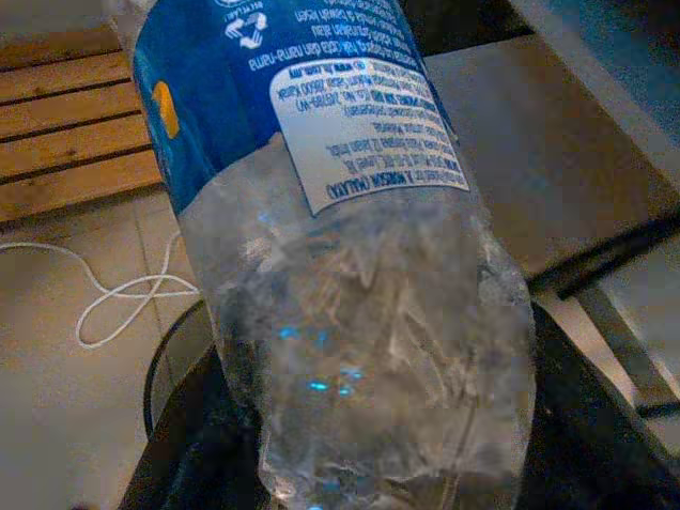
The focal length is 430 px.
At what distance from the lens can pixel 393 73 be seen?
70 mm

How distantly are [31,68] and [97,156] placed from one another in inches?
10.33

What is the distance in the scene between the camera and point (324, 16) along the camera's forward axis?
0.219 feet

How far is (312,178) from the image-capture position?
0.197ft

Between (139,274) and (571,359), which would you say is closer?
(571,359)

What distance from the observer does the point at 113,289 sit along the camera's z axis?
0.781 meters

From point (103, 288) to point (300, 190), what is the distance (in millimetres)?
836

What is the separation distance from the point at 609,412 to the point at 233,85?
7.1cm

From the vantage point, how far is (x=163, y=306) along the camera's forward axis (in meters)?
0.780

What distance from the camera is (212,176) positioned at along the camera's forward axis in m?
0.065

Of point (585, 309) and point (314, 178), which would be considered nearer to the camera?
point (314, 178)

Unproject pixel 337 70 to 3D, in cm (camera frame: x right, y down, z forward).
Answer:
(0.0, -2.8, 6.5)

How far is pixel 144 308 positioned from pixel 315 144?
80.0 centimetres

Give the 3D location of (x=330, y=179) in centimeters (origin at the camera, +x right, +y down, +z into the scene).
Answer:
(-0.1, -1.1, 6.0)

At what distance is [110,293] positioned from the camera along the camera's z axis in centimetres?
77.5

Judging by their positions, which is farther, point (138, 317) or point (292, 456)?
point (138, 317)

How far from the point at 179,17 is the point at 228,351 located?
0.174ft

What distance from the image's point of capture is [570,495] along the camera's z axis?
0.064 metres

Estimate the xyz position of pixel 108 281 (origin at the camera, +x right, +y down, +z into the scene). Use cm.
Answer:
(-42.1, 4.8, 78.6)

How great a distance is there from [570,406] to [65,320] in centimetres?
85.2

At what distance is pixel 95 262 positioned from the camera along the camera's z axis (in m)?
0.799
